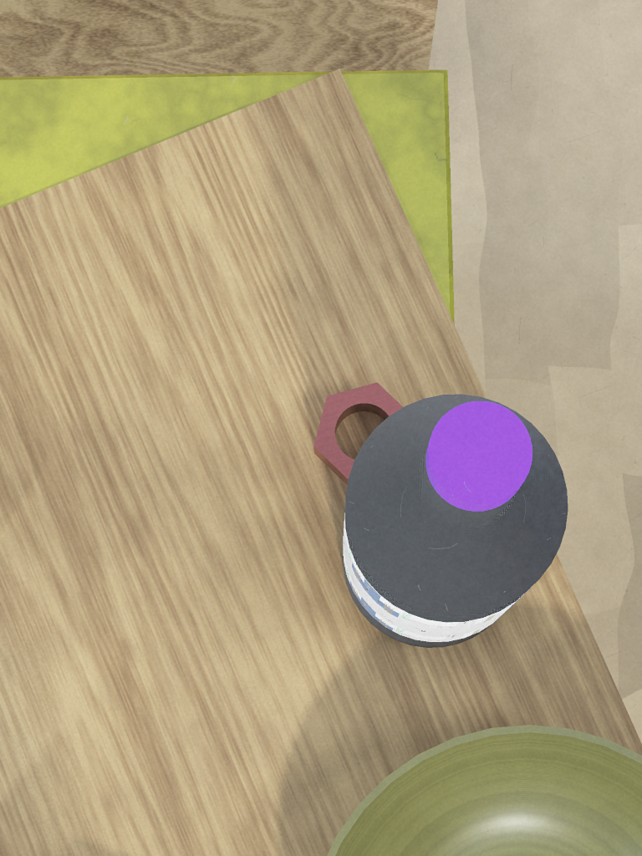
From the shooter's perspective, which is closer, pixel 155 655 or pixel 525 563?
pixel 525 563

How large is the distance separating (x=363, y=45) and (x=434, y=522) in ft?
2.102

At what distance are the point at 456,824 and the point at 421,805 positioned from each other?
0.85 inches

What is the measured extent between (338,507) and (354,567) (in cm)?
13.8

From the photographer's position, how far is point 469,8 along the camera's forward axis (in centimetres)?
178.2

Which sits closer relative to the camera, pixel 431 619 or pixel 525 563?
pixel 525 563

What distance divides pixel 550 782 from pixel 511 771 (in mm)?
18

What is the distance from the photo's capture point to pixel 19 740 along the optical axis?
0.892 metres

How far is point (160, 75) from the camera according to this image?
37.07 inches

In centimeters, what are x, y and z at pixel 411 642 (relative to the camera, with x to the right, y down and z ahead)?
(3.8, 8.9, 87.9)

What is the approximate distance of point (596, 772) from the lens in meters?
0.859

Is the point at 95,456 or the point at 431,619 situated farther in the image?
the point at 95,456

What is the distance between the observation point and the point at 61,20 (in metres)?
1.205

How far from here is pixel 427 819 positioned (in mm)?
869

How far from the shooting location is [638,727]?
1683mm

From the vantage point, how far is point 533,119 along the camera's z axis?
5.793 feet

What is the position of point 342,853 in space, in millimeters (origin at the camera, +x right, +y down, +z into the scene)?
(9, 170, 841)

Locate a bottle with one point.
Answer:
(450,518)
